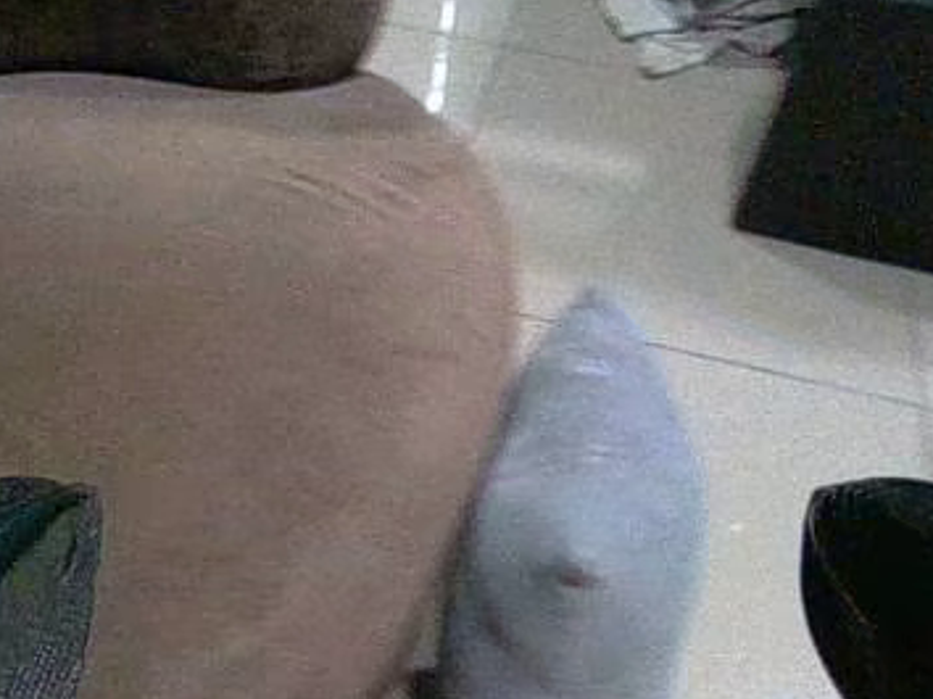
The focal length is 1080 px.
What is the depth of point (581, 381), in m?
0.65
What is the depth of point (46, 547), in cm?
8.7
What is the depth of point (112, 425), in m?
0.53
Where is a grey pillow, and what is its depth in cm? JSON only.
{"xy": [570, 597], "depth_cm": 53.0}
